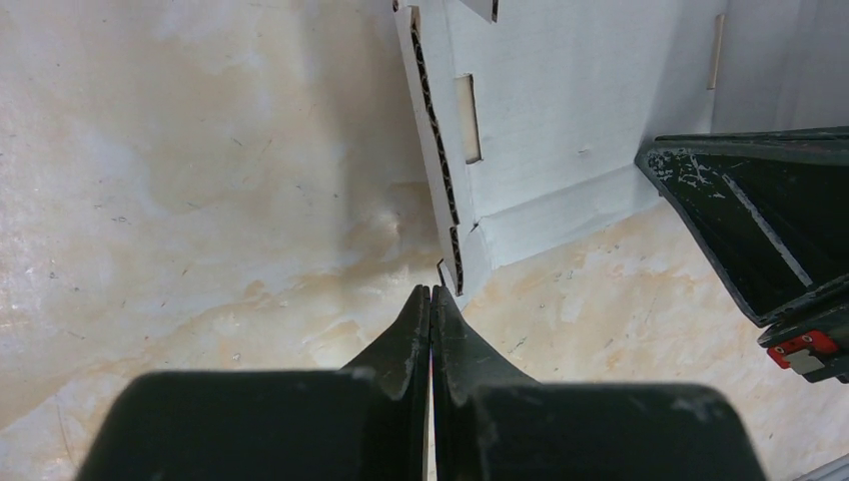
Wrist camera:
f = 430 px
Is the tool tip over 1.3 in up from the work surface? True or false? false
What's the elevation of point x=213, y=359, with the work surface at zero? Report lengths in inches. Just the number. 0.0
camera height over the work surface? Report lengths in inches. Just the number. 5.4
